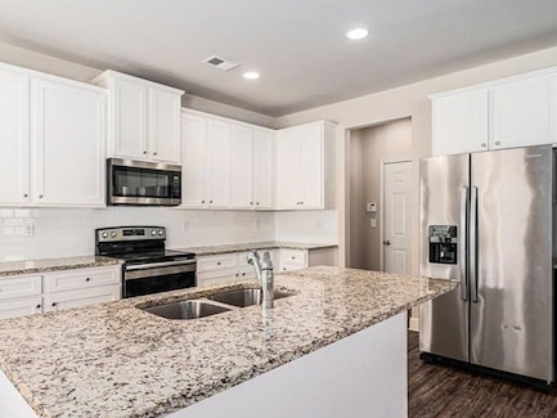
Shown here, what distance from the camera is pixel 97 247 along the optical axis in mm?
3697

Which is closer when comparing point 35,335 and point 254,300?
point 35,335

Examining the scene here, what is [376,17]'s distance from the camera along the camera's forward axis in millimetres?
2939

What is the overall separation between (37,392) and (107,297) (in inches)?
98.5

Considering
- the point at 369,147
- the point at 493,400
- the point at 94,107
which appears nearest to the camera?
the point at 493,400

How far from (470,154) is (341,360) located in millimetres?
2285

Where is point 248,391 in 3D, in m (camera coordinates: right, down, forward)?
(-0.10, 0.61, 1.32)

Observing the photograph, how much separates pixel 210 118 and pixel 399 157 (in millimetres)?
2603

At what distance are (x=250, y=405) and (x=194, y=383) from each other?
0.45 metres

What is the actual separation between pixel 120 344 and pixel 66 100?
2.70m

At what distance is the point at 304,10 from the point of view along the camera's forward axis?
9.30 ft

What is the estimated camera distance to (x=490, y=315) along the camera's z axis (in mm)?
3217

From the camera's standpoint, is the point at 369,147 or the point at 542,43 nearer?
the point at 542,43

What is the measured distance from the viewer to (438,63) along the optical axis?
386 cm

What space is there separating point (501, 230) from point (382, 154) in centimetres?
275

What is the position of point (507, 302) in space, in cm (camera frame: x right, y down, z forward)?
(174, 72, 314)

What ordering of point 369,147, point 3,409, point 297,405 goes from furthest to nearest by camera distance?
point 369,147 > point 297,405 > point 3,409

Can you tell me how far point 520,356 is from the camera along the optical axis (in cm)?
307

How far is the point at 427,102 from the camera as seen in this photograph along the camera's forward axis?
14.2ft

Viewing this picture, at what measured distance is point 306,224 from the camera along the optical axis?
544cm

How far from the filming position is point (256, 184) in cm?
505

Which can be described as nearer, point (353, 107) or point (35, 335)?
point (35, 335)

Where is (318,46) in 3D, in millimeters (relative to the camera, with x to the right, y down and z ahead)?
(320, -1322, 3430)
